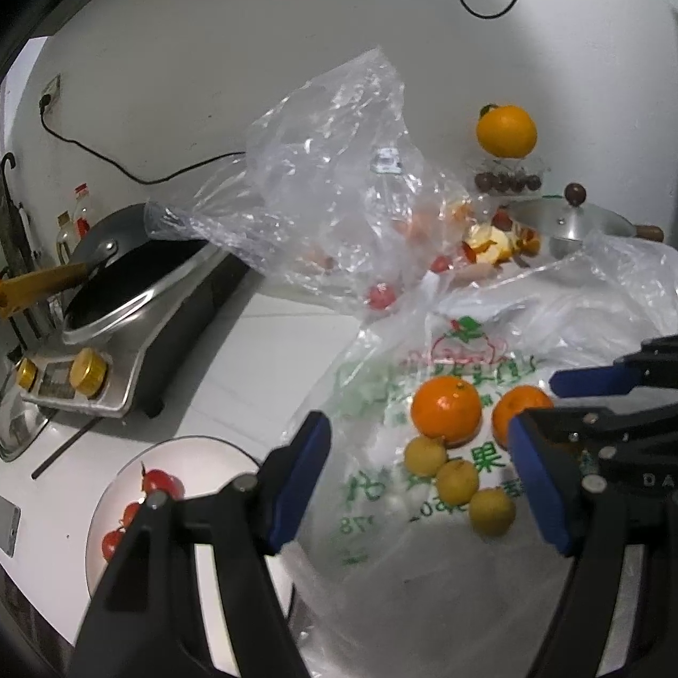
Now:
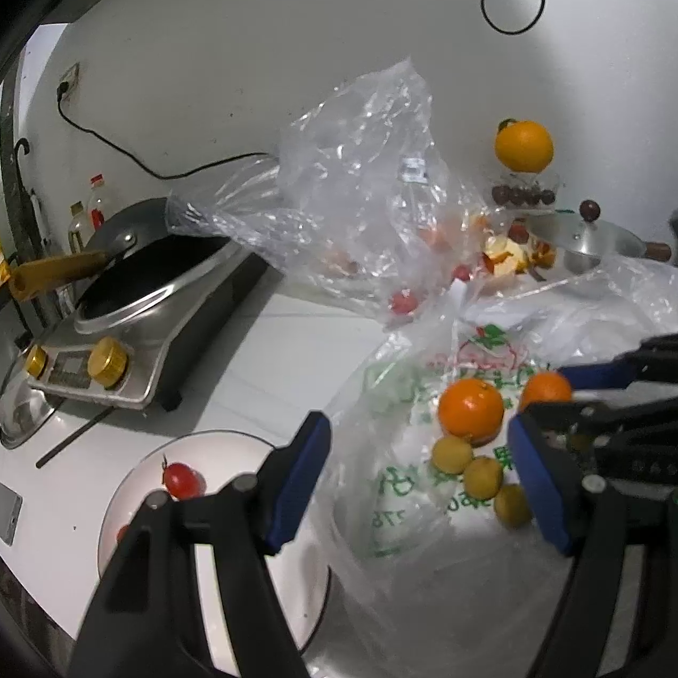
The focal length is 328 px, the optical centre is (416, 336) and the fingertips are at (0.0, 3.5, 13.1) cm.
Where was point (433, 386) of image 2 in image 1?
[407, 384]
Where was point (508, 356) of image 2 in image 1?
[486, 350]
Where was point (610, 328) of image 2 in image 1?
[595, 316]
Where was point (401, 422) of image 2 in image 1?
[375, 423]
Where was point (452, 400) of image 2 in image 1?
[425, 399]
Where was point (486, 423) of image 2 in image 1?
[461, 423]
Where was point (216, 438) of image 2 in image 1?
[189, 444]
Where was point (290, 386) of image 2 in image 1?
[265, 389]
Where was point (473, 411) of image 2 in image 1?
[447, 411]
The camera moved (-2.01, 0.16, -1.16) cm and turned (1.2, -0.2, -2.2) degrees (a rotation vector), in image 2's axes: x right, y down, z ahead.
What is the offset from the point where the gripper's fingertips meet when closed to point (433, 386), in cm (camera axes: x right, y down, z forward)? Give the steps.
Same point in image 1: (407, 384)
Lens distortion: small
Corrected for the turn = (407, 384) rotated by (-1.2, 0.2, 2.2) degrees = (406, 391)
Disparity in x = 406 - 433 = -27 px
Pixels from centre = 406 - 416 = -10 px
Depth = (focal length · move right - pixels from centre · move ahead) / disparity = (328 · (-2.01) - (-10) · (-1.16)) / (-27) = (-659.28 - 11.6) / (-27) = -670.88 / (-27) = 24.8 cm
Right of the camera = (x - centre x) · depth / focal length = (433 - 416) · 24.8 / 328 = 1.3 cm
Down from the camera = (y - centre y) · depth / focal length = (386 - 336) · 24.8 / 328 = 3.8 cm
From the fingertips = (right, down, depth) - fingertips = (1.3, 3.8, 24.8) - (0.0, 3.5, 13.1) = (1.3, 0.3, 11.7) cm
Between the fingers? no
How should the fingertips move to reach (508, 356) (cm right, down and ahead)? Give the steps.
Same point in image 1: (486, 350)
Lens distortion: too large to triangulate
Estimated depth ≈ 25.5 cm
Right of the camera ≈ 7.3 cm
Down from the camera ≈ 1.6 cm
From the fingertips = (right, down, depth) - fingertips = (7.3, 1.6, 25.5) - (0.0, 3.5, 13.1) = (7.3, -1.9, 12.4) cm
Between the fingers? no
